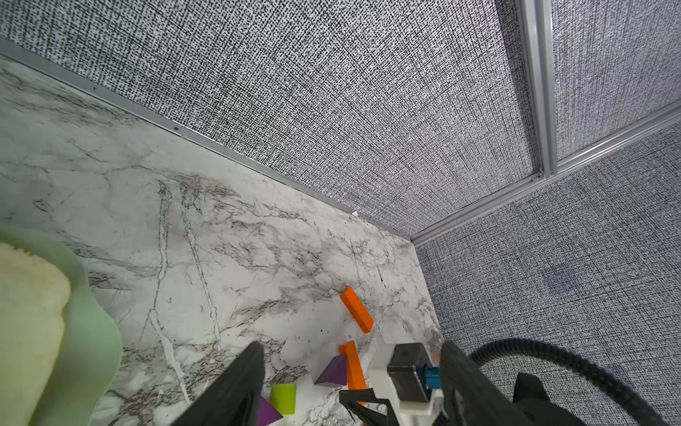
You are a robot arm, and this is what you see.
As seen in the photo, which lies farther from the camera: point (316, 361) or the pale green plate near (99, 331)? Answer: Point (316, 361) sits farther back.
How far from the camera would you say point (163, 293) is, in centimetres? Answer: Roughly 25.6 cm from the viewpoint.
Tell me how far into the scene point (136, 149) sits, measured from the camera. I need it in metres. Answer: Close to 0.296 m.
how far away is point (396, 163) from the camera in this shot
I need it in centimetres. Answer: It's about 57.5 cm away.
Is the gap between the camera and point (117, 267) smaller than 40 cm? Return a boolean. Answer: true
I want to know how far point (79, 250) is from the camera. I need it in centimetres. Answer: Close to 22.2 cm.
